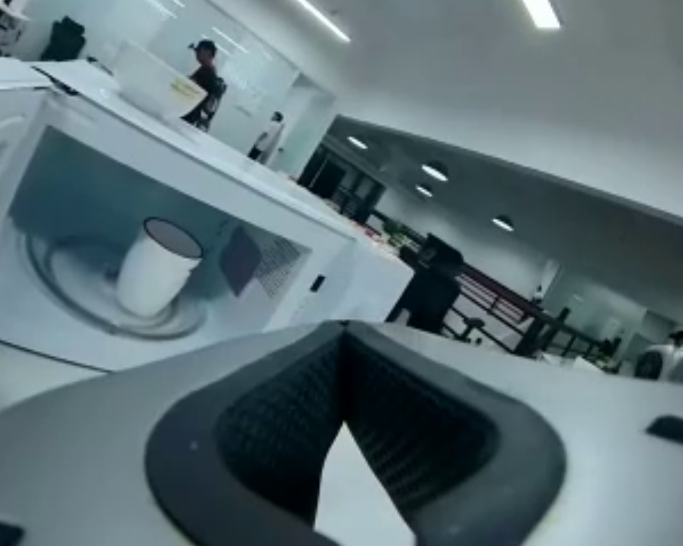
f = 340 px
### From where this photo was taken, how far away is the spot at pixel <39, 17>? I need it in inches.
Around 109.0 in.

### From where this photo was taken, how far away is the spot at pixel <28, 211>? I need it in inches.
Around 13.7 in.

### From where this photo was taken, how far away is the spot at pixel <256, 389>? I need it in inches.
Around 3.1 in.

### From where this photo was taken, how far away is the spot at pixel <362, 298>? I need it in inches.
Around 16.2 in.

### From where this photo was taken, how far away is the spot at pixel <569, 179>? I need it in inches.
Around 107.4 in.

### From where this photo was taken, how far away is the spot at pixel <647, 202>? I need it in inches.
Around 88.6 in.

